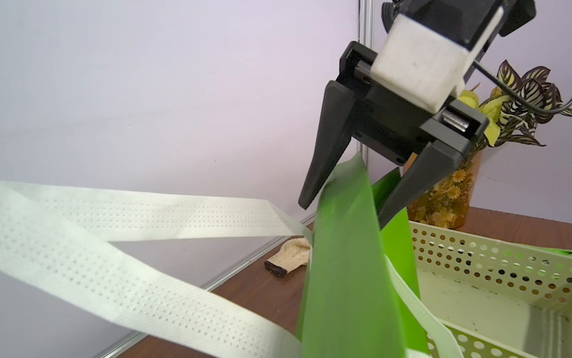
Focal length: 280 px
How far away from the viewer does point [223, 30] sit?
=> 0.497 metres
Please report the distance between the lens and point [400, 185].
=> 0.172 metres
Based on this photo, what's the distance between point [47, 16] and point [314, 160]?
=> 0.348 metres
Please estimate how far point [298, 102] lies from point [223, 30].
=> 0.218 metres
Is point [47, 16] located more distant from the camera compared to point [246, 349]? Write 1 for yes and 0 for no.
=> 1
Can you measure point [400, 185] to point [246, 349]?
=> 0.128 metres
